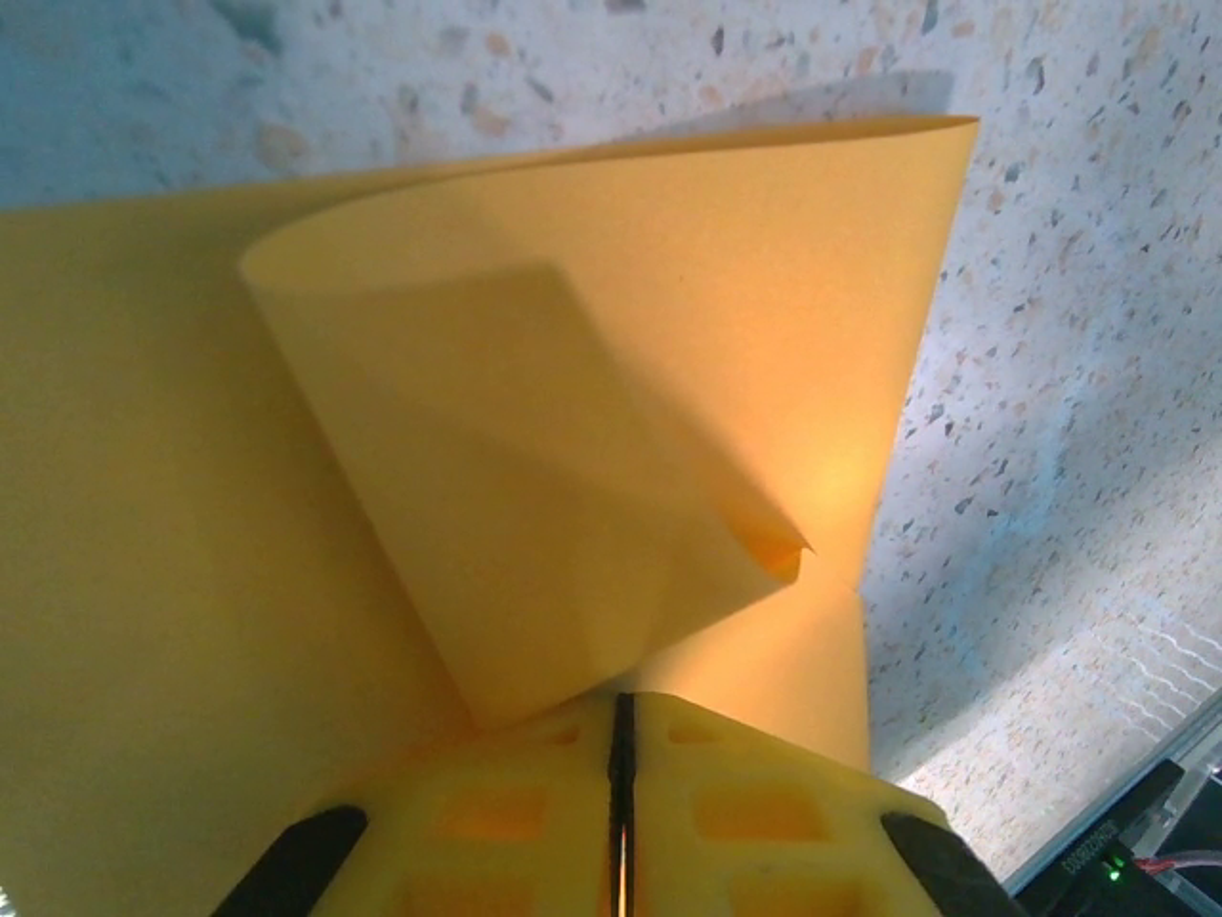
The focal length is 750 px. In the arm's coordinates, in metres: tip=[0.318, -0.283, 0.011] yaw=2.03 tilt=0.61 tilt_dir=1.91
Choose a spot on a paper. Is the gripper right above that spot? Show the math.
Paper: at (218, 648)
Spot straight below the gripper: (614, 722)
Error right in the image ≈ -0.038 m
Error up in the image ≈ 0.034 m
Image right, in the arm's axes = (cos(yaw), sin(yaw)) = (cos(2.03), sin(2.03)) = (-0.443, 0.896)
Image up, in the arm's axes = (-sin(yaw), cos(yaw)) = (-0.896, -0.443)
Move = error right · image right + error up · image up = -0.038 · (-0.443, 0.896) + 0.034 · (-0.896, -0.443) = (-0.014, -0.049) m
New position = tip + move = (0.318, -0.283) + (-0.014, -0.049) = (0.304, -0.332) m
Length of the move = √((-0.014)² + (-0.049)²) = 0.051 m
Lined up (within 0.02 m)? 0.051 ≥ 0.02, so no
